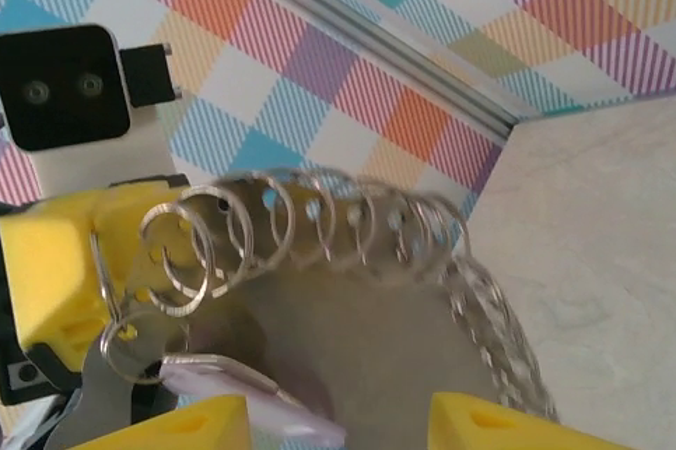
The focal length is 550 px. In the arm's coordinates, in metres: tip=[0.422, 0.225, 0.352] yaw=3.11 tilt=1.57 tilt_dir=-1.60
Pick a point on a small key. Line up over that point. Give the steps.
Small key: at (230, 383)
Spot straight below the gripper: below the image
Error right in the image ≈ -0.024 m
Error up in the image ≈ 0.022 m
Image right, in the arm's axes = (cos(yaw), sin(yaw)) = (cos(3.11), sin(3.11)) = (-1.000, 0.032)
Image up, in the arm's axes = (-sin(yaw), cos(yaw)) = (-0.032, -1.000)
Move = error right × image right + error up × image up = -0.024 × (-1.000, 0.032) + 0.022 × (-0.032, -1.000) = (0.023, -0.023) m
New position = tip + move = (0.422, 0.225) + (0.023, -0.023) = (0.445, 0.202) m
Distance to move = √(0.023² + (-0.023)²) = 0.033 m
Lined up before moving (within 0.02 m)? 0.033 ≥ 0.02, so no
